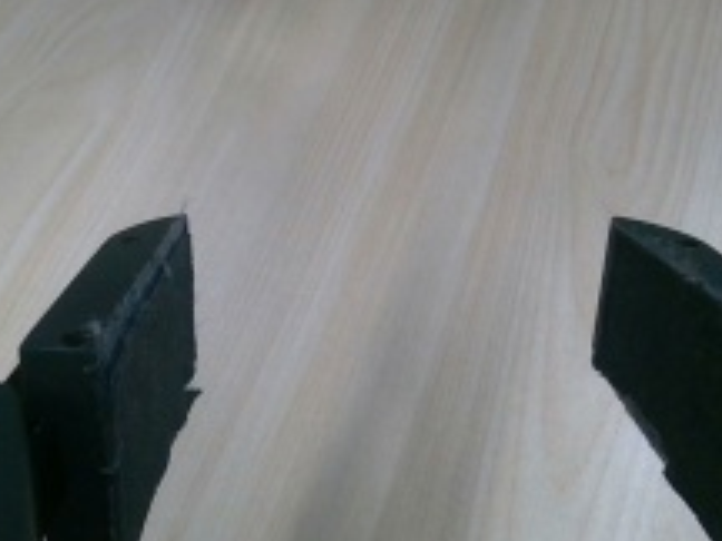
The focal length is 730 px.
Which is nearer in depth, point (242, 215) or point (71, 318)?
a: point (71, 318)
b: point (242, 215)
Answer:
a
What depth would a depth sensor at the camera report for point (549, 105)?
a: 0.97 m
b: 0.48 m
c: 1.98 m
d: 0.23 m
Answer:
d
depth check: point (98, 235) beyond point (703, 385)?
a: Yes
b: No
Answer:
a
